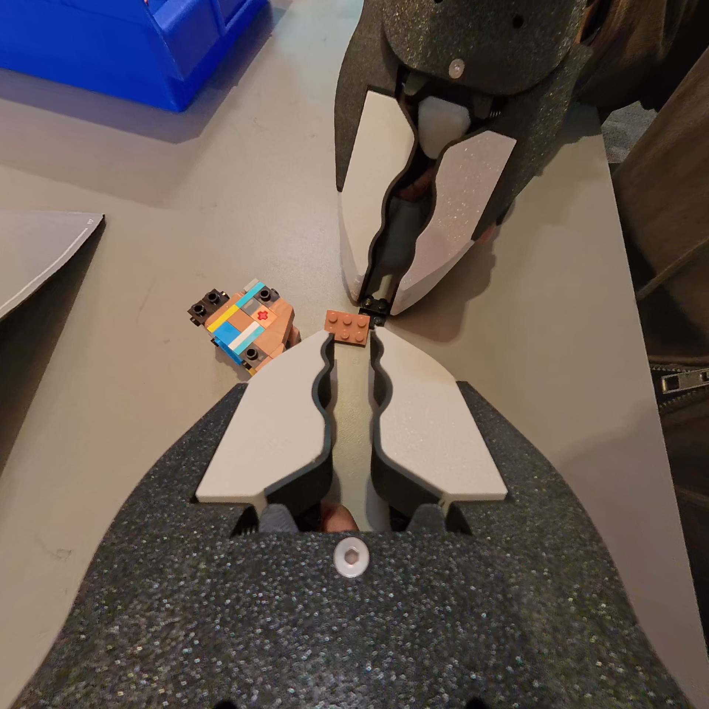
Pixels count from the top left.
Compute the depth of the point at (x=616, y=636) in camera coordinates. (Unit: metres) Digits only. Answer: 0.044
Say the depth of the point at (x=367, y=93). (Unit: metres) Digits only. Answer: 0.127
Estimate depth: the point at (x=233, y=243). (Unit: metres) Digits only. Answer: 0.186
